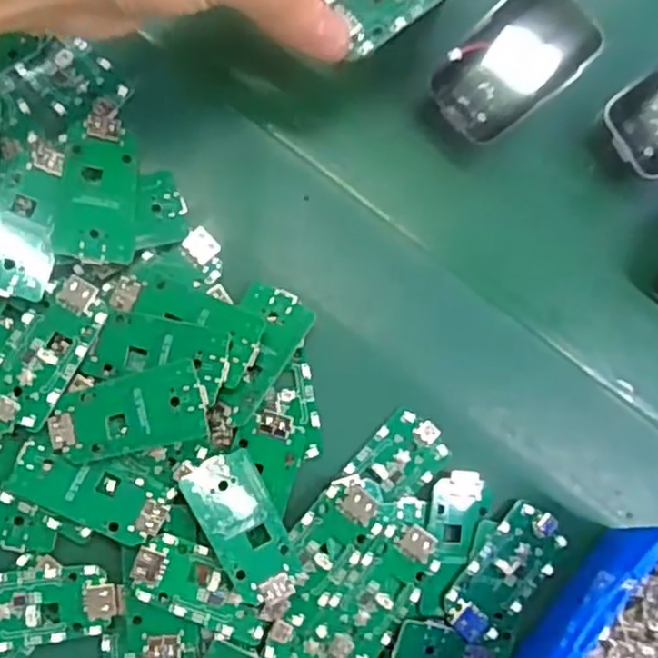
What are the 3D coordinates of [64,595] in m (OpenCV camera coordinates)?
(-0.110, 0.111, 0.285)

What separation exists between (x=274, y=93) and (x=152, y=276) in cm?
10.9

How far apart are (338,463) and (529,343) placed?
10.5 centimetres

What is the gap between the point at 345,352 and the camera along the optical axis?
323 millimetres

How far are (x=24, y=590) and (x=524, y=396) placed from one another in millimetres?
232

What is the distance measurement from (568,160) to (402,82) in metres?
0.088

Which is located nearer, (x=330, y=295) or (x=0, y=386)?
(x=0, y=386)

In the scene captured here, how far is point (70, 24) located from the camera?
261 mm

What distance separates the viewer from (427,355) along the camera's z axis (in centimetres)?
33.1

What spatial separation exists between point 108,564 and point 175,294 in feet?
0.385

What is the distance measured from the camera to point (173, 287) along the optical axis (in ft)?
0.990

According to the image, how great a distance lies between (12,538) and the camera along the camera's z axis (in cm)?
28.5

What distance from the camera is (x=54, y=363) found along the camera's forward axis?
0.288 meters

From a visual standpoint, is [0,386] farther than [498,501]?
No

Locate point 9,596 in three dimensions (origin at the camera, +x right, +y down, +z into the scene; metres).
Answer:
(-0.132, 0.110, 0.280)

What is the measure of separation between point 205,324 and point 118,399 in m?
0.047

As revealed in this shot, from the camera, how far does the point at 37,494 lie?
284mm

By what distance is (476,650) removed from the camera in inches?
12.15

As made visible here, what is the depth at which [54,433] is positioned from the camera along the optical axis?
0.283 metres

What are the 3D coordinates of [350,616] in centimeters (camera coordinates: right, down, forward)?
(0.8, 12.3, 29.9)

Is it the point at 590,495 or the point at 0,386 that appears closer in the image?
the point at 0,386
